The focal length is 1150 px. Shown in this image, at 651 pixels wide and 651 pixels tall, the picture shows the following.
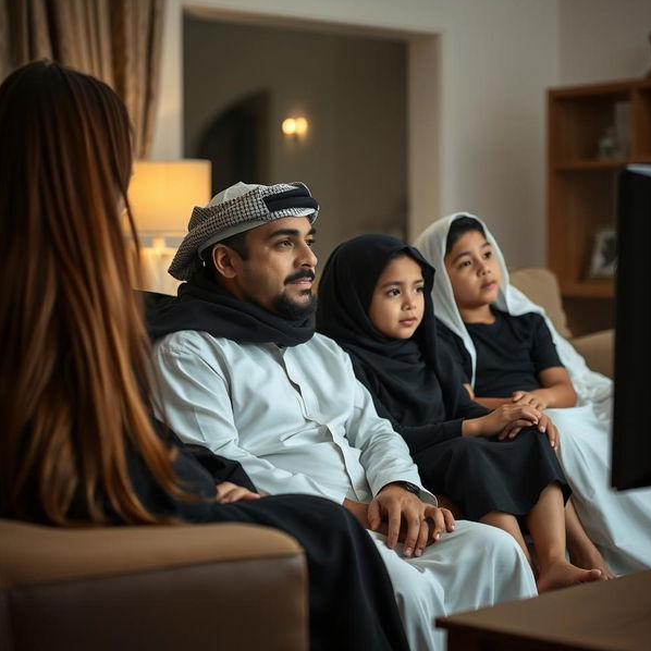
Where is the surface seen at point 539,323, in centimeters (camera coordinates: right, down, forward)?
(66, -1, 354)

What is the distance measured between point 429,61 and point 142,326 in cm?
489

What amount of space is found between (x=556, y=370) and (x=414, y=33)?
121 inches

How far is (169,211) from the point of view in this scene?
15.5ft

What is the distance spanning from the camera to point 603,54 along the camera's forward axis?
6315mm

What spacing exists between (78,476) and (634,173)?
2.58 ft

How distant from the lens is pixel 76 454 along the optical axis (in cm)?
150

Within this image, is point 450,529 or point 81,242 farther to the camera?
point 450,529

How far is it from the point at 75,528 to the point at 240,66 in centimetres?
678

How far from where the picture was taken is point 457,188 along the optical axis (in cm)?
622

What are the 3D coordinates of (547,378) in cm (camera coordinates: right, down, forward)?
(67, 16, 346)

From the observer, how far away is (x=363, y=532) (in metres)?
1.72

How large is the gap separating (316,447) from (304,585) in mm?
978

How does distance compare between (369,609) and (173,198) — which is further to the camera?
(173,198)

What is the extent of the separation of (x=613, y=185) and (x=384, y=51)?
5.82 ft

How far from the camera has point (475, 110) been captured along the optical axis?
20.6 feet

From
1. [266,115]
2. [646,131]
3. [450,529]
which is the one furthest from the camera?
[266,115]

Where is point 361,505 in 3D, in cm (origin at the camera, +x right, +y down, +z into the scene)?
(7, 36, 231)

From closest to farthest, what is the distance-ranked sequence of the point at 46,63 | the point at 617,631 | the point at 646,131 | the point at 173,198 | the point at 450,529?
the point at 617,631 < the point at 46,63 < the point at 450,529 < the point at 173,198 < the point at 646,131

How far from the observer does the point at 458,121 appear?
20.4 feet

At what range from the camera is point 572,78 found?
651 centimetres

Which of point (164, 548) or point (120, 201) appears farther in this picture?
point (120, 201)

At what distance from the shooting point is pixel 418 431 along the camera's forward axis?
9.11 feet
